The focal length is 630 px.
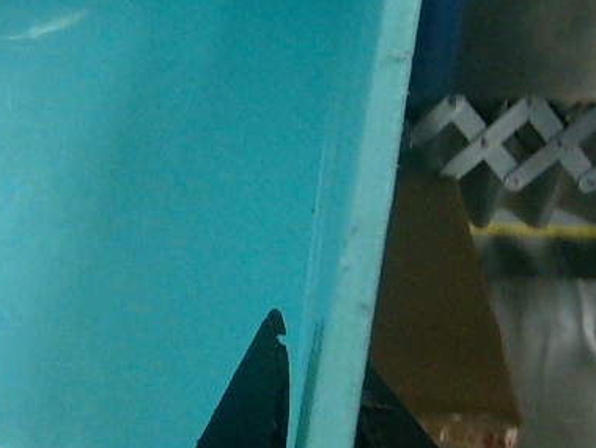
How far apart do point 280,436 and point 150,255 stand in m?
0.09

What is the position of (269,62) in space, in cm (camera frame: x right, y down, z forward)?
(-0.8, -4.4, 16.8)

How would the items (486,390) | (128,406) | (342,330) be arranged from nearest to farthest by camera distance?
(342,330)
(128,406)
(486,390)

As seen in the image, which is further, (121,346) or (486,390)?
(486,390)

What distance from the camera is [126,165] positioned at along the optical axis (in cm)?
16.0

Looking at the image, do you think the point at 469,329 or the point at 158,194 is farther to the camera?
the point at 469,329

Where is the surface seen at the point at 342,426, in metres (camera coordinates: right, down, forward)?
(0.005, 0.023, 0.073)

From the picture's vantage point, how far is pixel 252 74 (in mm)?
167

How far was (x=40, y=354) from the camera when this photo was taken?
0.493ft

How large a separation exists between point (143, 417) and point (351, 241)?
9.5 centimetres

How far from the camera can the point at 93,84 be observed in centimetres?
16.3

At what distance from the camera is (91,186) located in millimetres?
159

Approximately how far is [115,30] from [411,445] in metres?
0.14

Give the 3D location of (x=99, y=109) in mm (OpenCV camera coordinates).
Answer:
(-53, -30, 162)

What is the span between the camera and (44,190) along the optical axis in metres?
0.16

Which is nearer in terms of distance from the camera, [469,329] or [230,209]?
[230,209]

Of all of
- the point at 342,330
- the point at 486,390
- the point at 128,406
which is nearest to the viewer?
the point at 342,330

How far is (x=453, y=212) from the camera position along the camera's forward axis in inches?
38.80

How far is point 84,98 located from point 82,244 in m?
0.04

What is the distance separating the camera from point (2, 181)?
0.16m

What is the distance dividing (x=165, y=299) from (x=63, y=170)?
0.04 metres

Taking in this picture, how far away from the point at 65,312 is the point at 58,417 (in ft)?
0.08

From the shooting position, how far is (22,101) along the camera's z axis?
0.16 m
